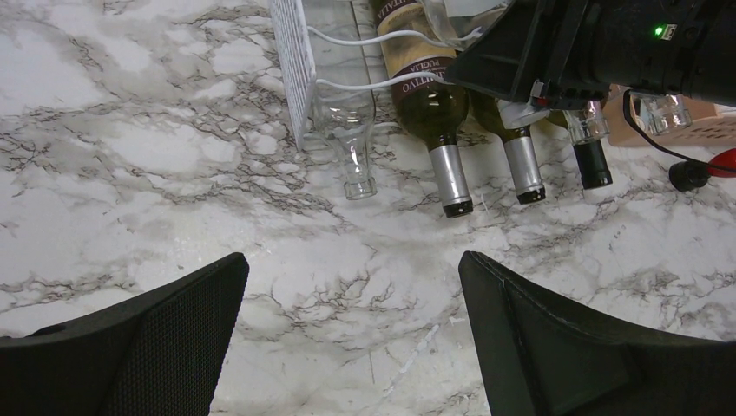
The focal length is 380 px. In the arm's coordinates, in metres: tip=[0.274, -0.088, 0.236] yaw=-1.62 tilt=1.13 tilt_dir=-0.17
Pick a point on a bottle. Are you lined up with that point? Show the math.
Bottle: pixel (430, 103)
Where the gripper would land if it went straight down: (303, 286)
Error right in the picture ≈ 0.106 m
Error up in the picture ≈ 0.168 m
Picture right, in the arm's axes = (cos(yaw), sin(yaw)) = (cos(-1.62), sin(-1.62)) = (-0.049, -0.999)
Picture up, in the arm's axes = (-sin(yaw), cos(yaw)) = (0.999, -0.049)
Move = error right * picture right + error up * picture up = 0.106 * (-0.049, -0.999) + 0.168 * (0.999, -0.049) = (0.163, -0.114) m
New position = tip + move = (0.274, -0.088) + (0.163, -0.114) = (0.437, -0.202) m
Distance to move = sqrt(0.163^2 + (-0.114)^2) = 0.199 m
Lined up (within 0.02 m)? 0.199 >= 0.02, so no
